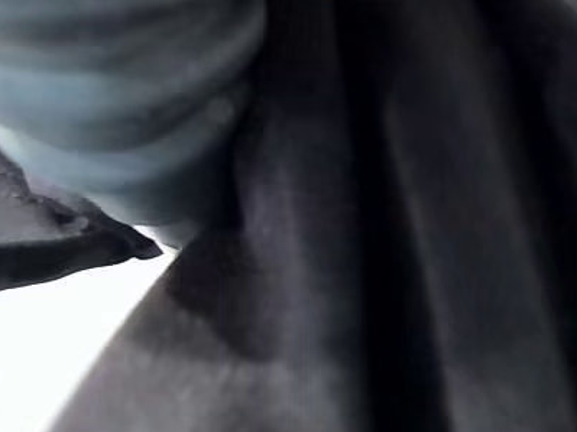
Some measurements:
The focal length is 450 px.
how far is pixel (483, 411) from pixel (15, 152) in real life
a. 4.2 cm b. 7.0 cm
b
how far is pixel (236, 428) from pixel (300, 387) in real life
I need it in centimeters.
0.9 cm
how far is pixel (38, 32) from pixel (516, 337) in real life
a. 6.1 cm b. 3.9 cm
a
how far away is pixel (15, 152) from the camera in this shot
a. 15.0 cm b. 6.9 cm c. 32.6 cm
b
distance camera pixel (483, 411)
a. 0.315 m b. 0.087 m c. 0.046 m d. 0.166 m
c
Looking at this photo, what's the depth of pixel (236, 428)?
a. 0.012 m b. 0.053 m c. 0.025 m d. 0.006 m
b
